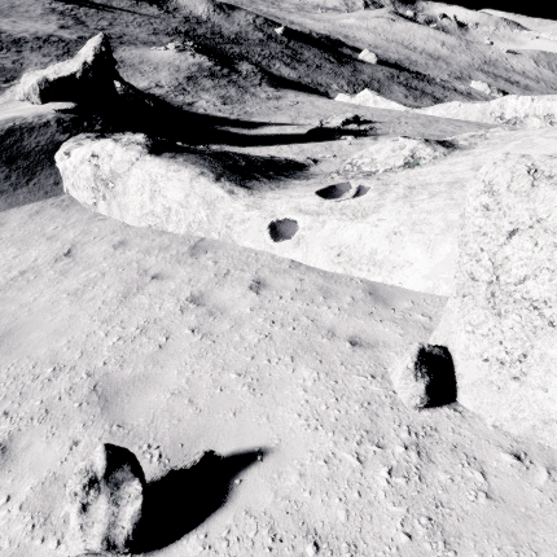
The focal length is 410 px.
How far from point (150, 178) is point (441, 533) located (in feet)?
32.2

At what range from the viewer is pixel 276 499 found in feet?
12.0

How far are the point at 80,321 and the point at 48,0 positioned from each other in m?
89.9

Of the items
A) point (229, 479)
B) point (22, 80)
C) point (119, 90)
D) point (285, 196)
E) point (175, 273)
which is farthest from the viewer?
point (119, 90)

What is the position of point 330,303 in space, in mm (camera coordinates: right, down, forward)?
(831, 378, 6415)

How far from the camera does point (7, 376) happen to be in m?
5.90

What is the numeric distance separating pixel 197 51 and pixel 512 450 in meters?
61.1

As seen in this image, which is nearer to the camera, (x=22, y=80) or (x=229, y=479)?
(x=229, y=479)

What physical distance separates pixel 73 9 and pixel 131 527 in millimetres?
89506

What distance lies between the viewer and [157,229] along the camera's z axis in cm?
1055

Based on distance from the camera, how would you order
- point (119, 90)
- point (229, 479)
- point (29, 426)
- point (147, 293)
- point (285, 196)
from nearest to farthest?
point (229, 479) → point (29, 426) → point (147, 293) → point (285, 196) → point (119, 90)

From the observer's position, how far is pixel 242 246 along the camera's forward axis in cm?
898

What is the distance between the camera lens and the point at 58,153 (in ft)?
49.0

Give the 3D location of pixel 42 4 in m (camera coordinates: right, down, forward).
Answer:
(-39.29, -45.93, 69.65)

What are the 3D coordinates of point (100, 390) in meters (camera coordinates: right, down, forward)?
(-2.21, 1.39, 5.37)

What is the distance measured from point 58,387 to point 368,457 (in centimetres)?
401

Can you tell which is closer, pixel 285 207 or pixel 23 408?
pixel 23 408

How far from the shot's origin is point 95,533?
3.38 meters

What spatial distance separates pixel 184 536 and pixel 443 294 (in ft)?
15.2

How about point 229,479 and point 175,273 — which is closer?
point 229,479

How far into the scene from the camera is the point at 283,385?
4916mm

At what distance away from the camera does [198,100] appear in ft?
119

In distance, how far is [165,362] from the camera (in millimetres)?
5706
